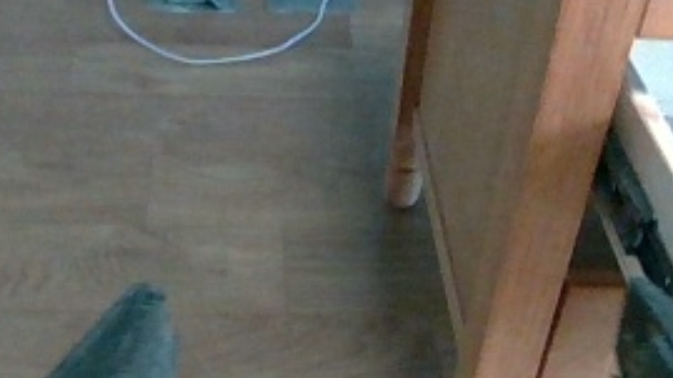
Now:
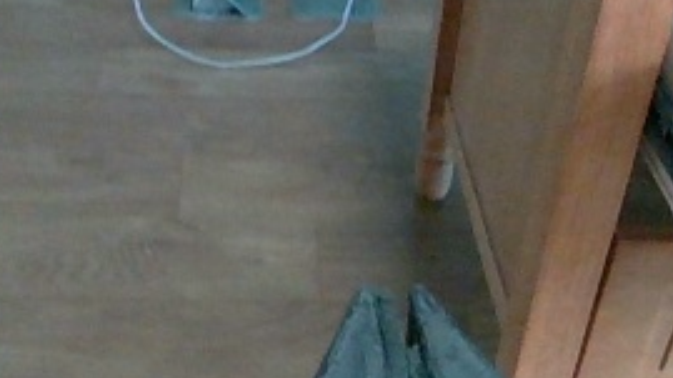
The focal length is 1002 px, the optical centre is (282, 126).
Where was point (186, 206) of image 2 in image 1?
[154, 213]
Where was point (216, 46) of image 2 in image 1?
[189, 41]
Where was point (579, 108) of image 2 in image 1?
[527, 162]
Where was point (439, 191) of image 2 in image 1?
[407, 199]
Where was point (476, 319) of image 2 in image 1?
[440, 338]
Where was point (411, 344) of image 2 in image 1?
on the gripper
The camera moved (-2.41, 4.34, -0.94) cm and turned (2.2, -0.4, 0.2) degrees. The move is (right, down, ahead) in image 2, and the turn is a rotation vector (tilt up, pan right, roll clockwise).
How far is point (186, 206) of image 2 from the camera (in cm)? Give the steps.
Match in image 1: (154, 213)
Lens distortion: small
With the camera's turn undone = (154, 213) rotated by (-2.2, 0.4, -0.2) degrees = (161, 252)
Shift in y = 252 - 206 = 46 px
Pixels from centre = 252 - 126 = 126 px
Depth = (focal length · move down - pixels from centre · move ahead) / shift = (1002 · 4.34 - 126 · (-0.94)) / 46 = (4348.68 - (-118.44)) / 46 = 4467.12 / 46 = 97.1 cm
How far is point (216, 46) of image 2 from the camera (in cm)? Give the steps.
Match in image 1: (189, 41)
Lens distortion: small
With the camera's turn undone = (189, 41) rotated by (-2.2, 0.4, -0.2) degrees = (196, 80)
Shift in y = 80 - 46 = 34 px
Pixels from centre = 80 - 126 = -46 px
Depth = (focal length · move down - pixels from centre · move ahead) / shift = (1002 · 4.34 - (-46) · (-0.94)) / 34 = (4348.68 - 43.24) / 34 = 4305.44 / 34 = 126.6 cm
